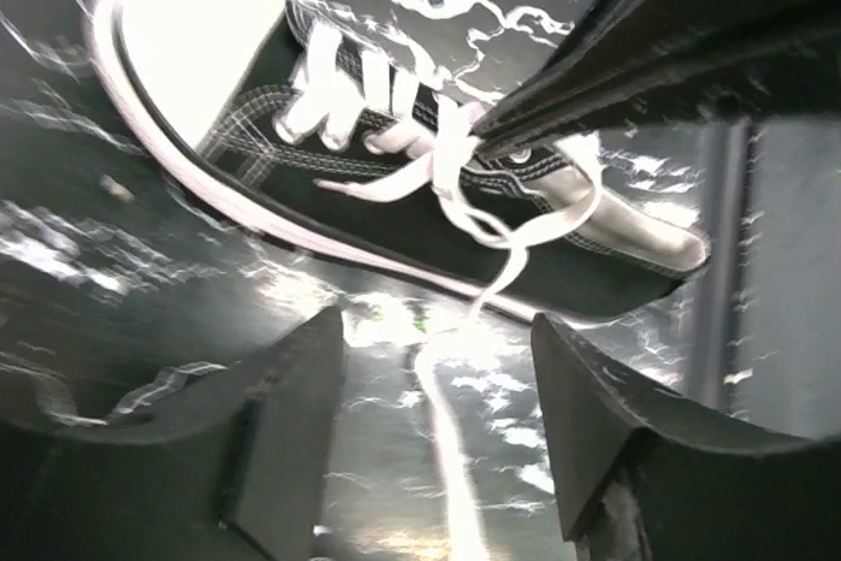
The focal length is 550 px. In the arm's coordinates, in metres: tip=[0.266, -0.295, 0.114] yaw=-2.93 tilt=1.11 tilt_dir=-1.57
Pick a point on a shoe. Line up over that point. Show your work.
Shoe: pixel (278, 115)
Spot straight below the gripper: (349, 341)
Offset right in the image ≈ -0.041 m
Offset up in the image ≈ 0.078 m
Image right, in the arm's axes = (cos(yaw), sin(yaw)) = (cos(-2.93), sin(-2.93)) = (-0.978, -0.210)
Image up, in the arm's axes = (-sin(yaw), cos(yaw)) = (0.210, -0.978)
Move = offset right * image right + offset up * image up = -0.041 * (-0.978, -0.210) + 0.078 * (0.210, -0.978) = (0.056, -0.068) m
Target = tip + move = (0.266, -0.295) + (0.056, -0.068) = (0.322, -0.363) m
Length of the move = sqrt(0.056^2 + (-0.068)^2) = 0.088 m
Lined up before moving (within 0.02 m)? 0.088 >= 0.02, so no
